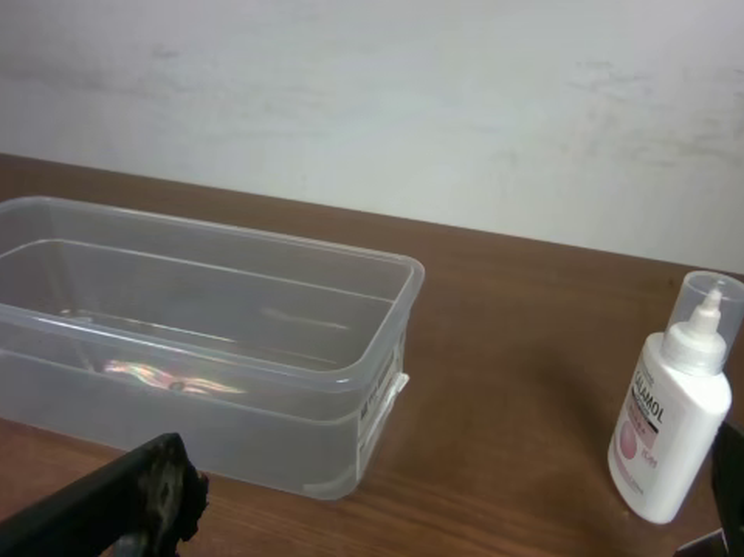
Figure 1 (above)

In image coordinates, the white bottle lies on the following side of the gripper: right.
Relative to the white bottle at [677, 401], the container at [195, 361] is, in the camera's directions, 23.5 centimetres to the left, 1.8 centimetres up and 0.6 centimetres forward.
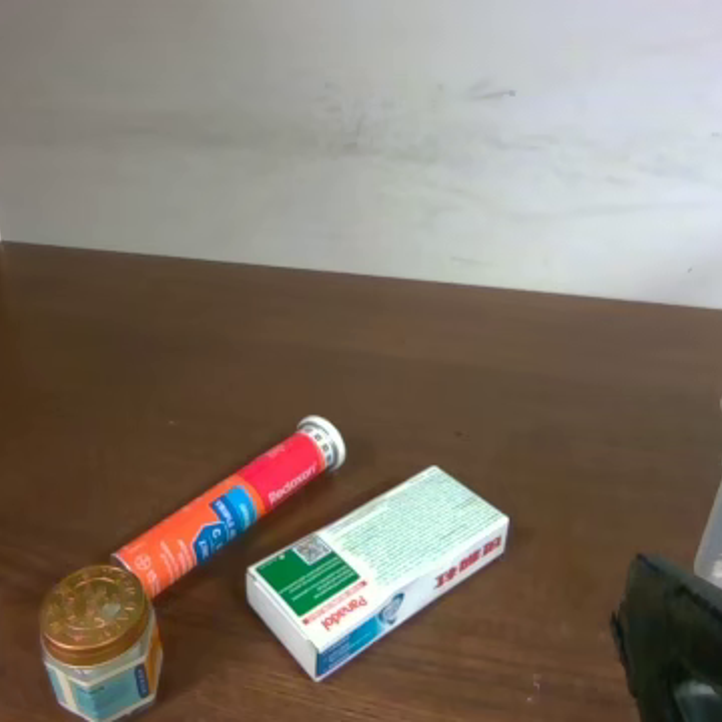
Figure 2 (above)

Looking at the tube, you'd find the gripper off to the right in this shot.
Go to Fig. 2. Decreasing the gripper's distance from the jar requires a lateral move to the left.
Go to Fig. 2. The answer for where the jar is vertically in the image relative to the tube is down.
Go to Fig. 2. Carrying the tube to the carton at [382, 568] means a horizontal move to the right in the frame.
